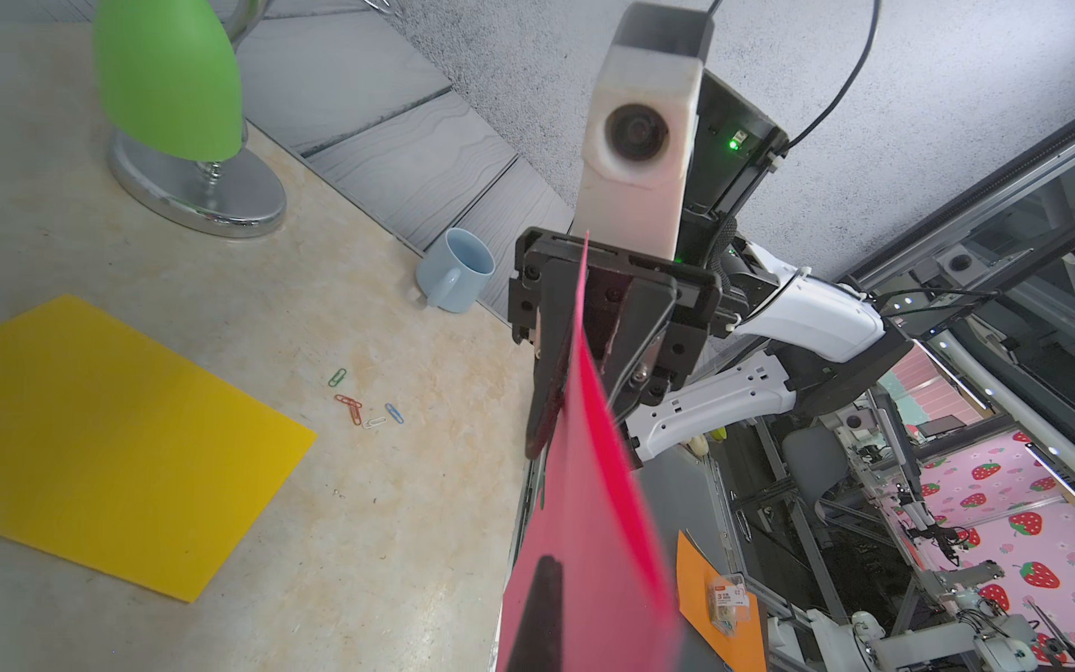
teleop here, will the pale blue ceramic mug at [456, 273] fit between the pads at 20 cm open? Write 1 for yes and 0 for no. Answer: 1
Which sits in front relative to the camera, the yellow paper sheet at [127, 443] or the pale blue ceramic mug at [456, 273]? Answer: The yellow paper sheet is in front.
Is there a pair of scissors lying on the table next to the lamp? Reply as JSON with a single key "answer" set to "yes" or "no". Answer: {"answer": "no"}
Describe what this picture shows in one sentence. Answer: A robot gripper holds a pink sheet over a beige tabletop with a green lamp, a yellow sheet, a light blue mug and a few paper clips, with more robot arms in the background.
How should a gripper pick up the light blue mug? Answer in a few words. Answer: Grip its handle or rim gently.
